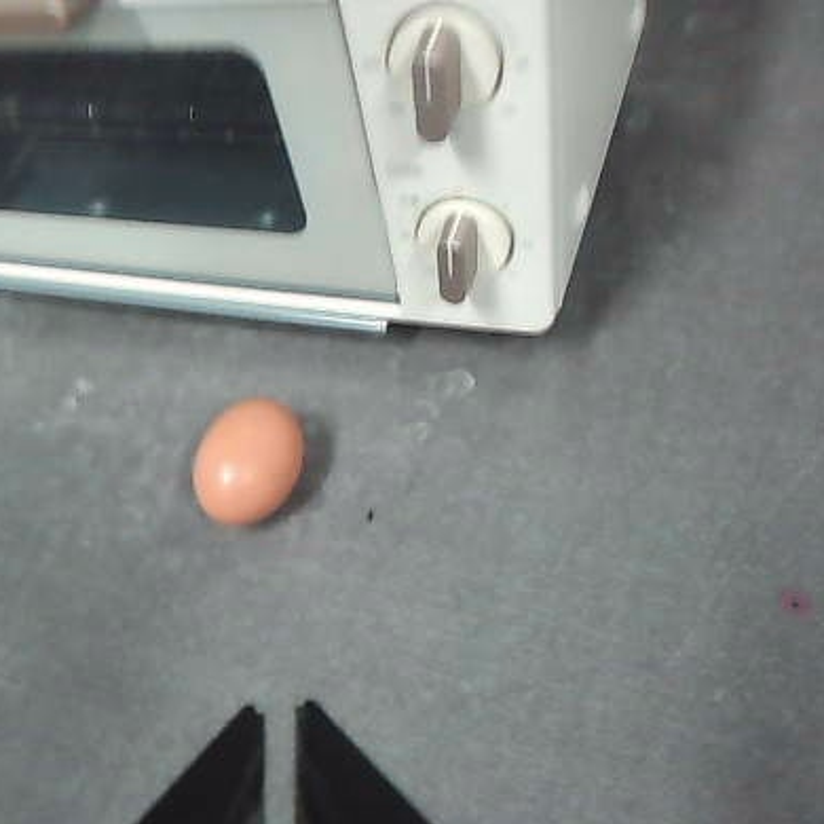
**The egg closer than 580 millimeters to the fingertips?**
Yes

